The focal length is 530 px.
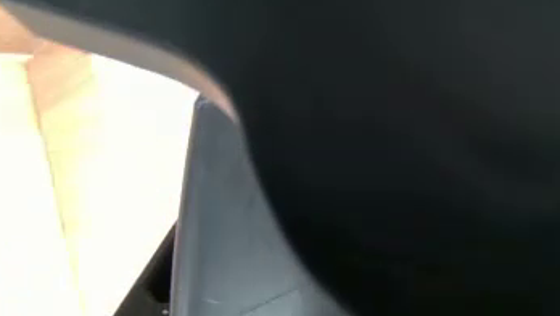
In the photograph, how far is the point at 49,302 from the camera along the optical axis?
579 millimetres

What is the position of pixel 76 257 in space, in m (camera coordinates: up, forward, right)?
(-0.103, 0.579, -0.210)

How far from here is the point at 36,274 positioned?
574mm

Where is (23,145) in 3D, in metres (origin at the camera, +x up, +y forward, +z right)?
(0.012, 0.579, -0.260)

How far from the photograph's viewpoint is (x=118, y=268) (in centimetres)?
52.7

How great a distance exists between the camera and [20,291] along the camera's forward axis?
0.56 m

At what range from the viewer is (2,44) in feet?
1.87

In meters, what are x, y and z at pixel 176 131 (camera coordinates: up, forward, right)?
(0.022, 0.446, -0.084)

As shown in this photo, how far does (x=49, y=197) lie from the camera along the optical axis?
0.59 m

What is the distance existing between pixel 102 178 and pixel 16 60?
0.565ft

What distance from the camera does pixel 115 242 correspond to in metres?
0.52

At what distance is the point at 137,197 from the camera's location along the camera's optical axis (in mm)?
486

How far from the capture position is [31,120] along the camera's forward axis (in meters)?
0.58
